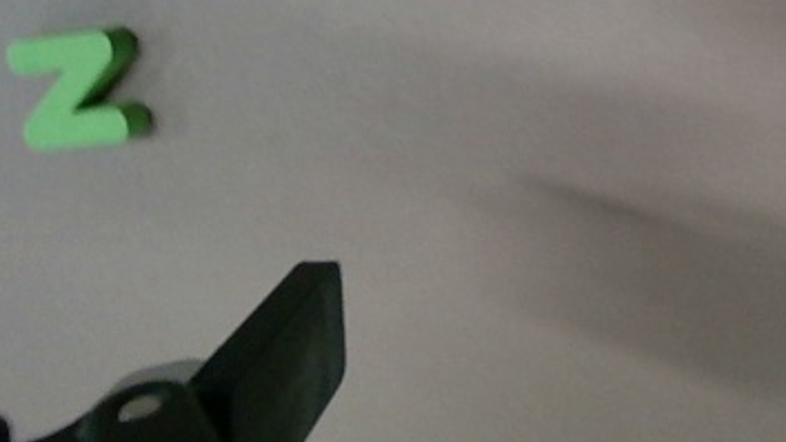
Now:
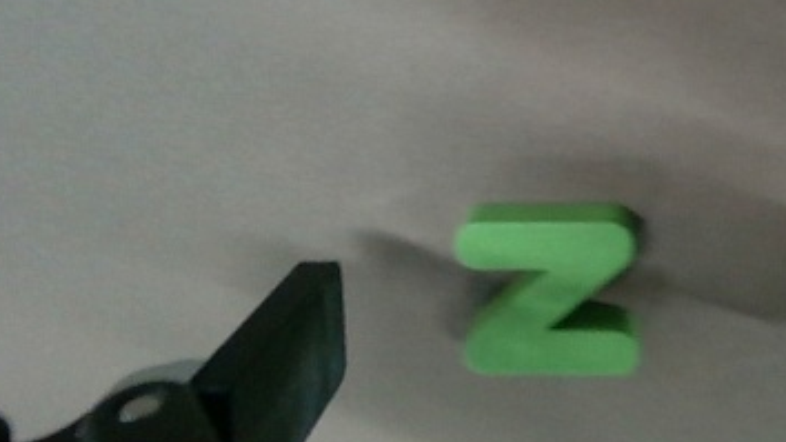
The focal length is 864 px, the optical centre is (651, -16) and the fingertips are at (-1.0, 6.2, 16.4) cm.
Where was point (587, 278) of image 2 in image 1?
[88, 74]
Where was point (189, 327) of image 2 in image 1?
out of view
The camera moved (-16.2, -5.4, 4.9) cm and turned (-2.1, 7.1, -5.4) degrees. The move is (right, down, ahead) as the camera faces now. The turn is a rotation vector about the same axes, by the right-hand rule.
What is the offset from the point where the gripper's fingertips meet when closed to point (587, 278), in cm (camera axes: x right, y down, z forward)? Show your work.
Same point in image 1: (88, 74)
Lens distortion: small
Without the rotation = (88, 74) rotated by (2.1, -7.1, 5.4) degrees = (-83, -14)
Shift in x = -83 − 587 = -670 px
Pixels from centre = -83 − 651 = -734 px
Depth = (focal length × move right − pixels from centre × move ahead) / shift = (864 × (-16.2) − (-734) × 4.9) / (-670) = (-13996.8 − (-3596.6)) / (-670) = -10400.2 / (-670) = 15.5 cm
Right of the camera = (x − centre x) × depth / focal length = (587 − 651) × 15.5 / 864 = -1.1 cm
Down from the camera = (y − centre y) × depth / focal length = (278 − (-16)) × 15.5 / 864 = 5.3 cm
From the fingertips = (right, down, depth) − fingertips = (-1.1, 5.3, 15.5) − (-1.0, 6.2, 16.4) = (-0.1, -0.9, -0.9) cm
Between the fingers? maybe
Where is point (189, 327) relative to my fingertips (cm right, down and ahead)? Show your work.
Same point in image 1: out of view, so can't triangulate
Depth ≈ 16.3 cm
Right of the camera = (x − centre x) × depth / focal length = (189 − 651) × 16.3 / 864 = -8.7 cm
Down from the camera = (y − centre y) × depth / focal length = (327 − (-16)) × 16.3 / 864 = 6.5 cm
From the fingertips = (right, down, depth) − fingertips = (-8.7, 6.5, 16.3) − (-1.0, 6.2, 16.4) = (-7.7, 0.3, -0.1) cm
Between the fingers? no
